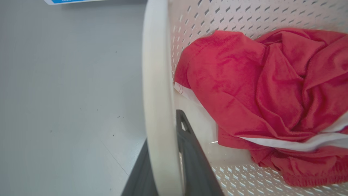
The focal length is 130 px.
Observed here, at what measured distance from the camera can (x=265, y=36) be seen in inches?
7.57

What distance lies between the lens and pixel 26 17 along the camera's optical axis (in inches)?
9.24

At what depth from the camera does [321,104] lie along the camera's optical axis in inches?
6.05

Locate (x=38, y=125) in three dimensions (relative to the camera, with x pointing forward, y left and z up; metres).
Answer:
(0.222, 0.233, -0.055)

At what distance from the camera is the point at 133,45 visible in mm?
244

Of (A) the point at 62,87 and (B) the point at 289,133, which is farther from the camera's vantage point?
(A) the point at 62,87

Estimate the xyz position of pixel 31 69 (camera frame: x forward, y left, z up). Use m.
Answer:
(0.229, 0.253, 0.043)

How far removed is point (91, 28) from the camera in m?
0.24

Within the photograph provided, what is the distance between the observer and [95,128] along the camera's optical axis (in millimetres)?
229

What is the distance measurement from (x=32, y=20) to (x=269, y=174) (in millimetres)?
472

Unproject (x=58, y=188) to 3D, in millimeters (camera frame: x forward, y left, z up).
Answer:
(215, 196, -162)

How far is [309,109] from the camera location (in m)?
0.16

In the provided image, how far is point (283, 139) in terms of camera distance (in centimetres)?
16.2

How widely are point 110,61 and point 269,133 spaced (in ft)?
0.88

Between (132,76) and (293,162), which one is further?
(132,76)

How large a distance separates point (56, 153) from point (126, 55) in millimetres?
208

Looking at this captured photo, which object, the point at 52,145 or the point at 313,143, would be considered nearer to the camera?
the point at 313,143

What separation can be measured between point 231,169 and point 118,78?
0.23 metres

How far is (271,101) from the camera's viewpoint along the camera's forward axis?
0.18 m

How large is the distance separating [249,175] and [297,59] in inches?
6.72

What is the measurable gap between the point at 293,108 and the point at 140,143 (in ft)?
0.76
